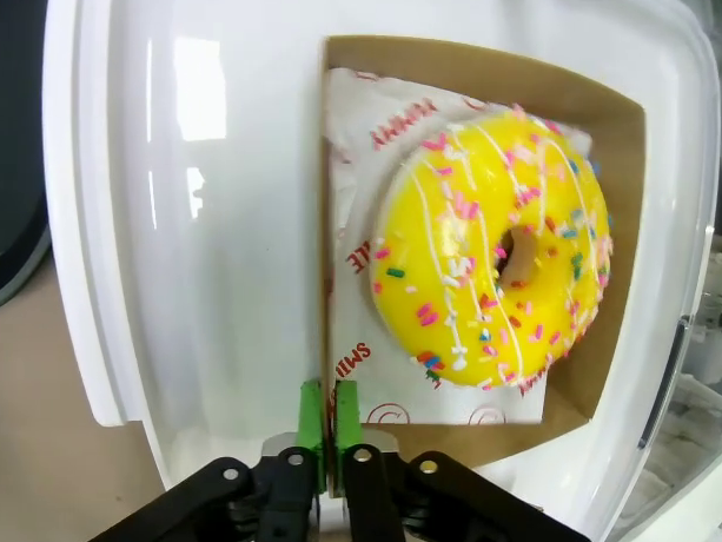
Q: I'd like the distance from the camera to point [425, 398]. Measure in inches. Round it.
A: Its depth is about 6 in.
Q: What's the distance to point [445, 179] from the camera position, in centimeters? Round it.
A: Estimated at 12 cm.
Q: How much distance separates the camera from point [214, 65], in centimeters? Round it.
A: It's about 12 cm away.
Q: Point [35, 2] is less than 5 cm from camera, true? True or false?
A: False
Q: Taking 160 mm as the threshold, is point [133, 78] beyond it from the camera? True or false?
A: False
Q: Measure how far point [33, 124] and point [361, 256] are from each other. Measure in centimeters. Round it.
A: Best guess: 13 cm.
